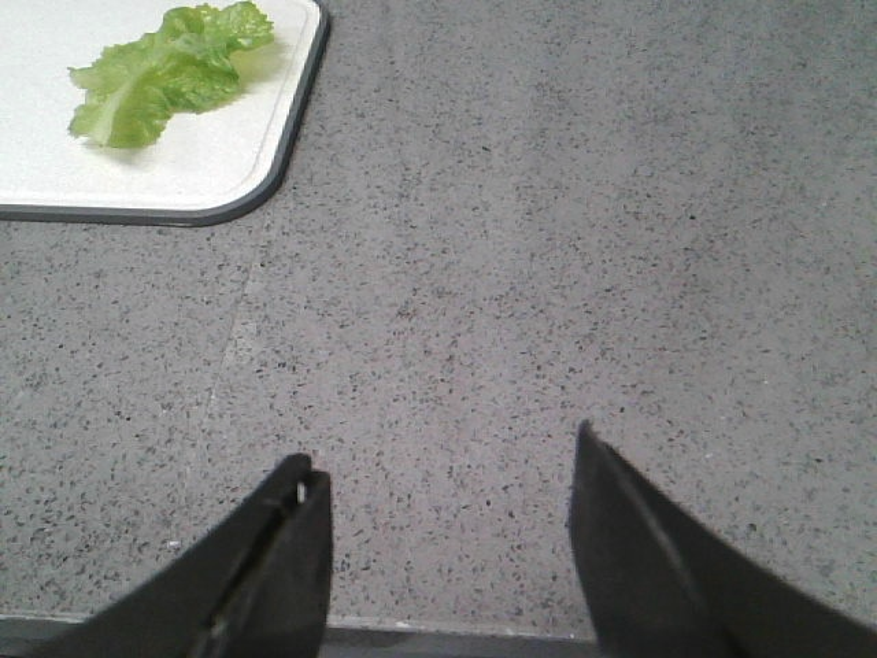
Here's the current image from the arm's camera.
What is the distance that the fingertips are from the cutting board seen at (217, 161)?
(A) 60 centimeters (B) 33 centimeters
B
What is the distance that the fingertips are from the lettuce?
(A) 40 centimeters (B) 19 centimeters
A
